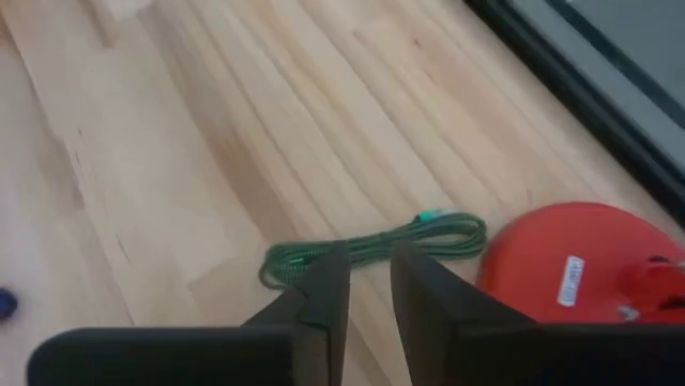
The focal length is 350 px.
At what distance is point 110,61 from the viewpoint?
0.328 meters

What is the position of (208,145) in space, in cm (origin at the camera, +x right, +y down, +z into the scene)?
(-11.3, -4.3, 29.9)

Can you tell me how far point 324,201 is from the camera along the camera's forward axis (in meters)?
0.281

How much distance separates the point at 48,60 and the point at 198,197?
0.215m

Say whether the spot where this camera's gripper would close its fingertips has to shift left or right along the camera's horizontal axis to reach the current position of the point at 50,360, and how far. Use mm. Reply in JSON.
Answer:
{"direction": "left", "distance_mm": 40}

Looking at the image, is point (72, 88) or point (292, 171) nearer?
point (292, 171)

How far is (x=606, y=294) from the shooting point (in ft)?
0.739

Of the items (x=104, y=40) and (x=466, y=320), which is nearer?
(x=466, y=320)

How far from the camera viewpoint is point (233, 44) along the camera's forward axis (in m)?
0.329

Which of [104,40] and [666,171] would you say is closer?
[666,171]

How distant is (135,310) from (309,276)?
0.245 metres

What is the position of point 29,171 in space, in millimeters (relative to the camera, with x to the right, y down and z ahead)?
(-269, -21, 298)

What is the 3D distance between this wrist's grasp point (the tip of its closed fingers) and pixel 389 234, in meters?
0.157

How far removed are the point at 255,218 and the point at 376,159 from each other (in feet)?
0.360

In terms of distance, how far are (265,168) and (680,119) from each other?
1.113ft

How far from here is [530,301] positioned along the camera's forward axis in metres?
0.229

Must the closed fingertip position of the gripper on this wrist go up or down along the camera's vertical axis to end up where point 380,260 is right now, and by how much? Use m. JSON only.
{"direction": "down", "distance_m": 0.029}

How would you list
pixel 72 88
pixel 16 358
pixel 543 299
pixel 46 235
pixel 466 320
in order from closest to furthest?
pixel 466 320 < pixel 543 299 < pixel 16 358 < pixel 46 235 < pixel 72 88

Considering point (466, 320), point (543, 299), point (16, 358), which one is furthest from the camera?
point (16, 358)

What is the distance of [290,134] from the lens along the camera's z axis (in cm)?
29.9

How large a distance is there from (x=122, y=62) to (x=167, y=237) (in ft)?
0.595

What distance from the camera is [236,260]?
0.883 feet

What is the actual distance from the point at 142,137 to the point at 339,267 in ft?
0.945

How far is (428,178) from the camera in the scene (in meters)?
0.283

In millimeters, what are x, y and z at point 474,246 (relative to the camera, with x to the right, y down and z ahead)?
(100, 37, 256)

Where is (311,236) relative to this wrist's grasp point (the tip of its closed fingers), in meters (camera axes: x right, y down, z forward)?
(-0.032, 0.013, 0.164)

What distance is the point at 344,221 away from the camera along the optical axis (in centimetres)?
27.5
